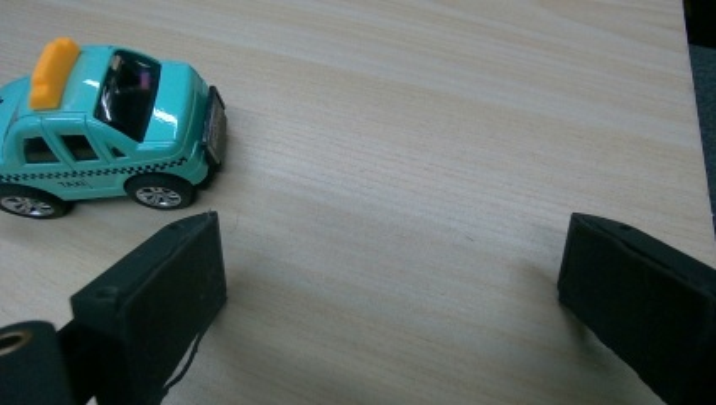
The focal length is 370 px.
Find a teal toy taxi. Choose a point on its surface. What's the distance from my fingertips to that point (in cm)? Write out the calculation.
Where the fingertips would meet: pixel (386, 223), depth ≈ 11.2 cm
Teal toy taxi: pixel (112, 117), depth ≈ 8.7 cm
Forward = object depth - fingertip depth = 8.7 - 11.2 = -2.5 cm
Right of the fingertips ≈ -6.7 cm
Down from the fingertips ≈ -2.7 cm
Straight-line distance = √(forward² + right² + down²) = √((-2.5)² + (-6.7)² + (-2.7)²) = 7.6 cm
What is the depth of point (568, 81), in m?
0.133
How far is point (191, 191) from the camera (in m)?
0.104
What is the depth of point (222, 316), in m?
0.095
